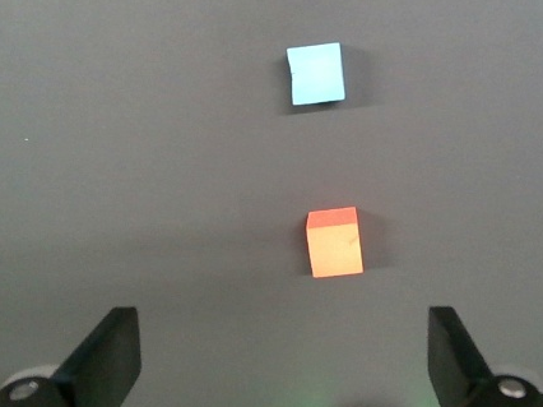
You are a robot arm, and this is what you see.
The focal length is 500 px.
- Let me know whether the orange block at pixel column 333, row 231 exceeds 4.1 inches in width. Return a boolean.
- false
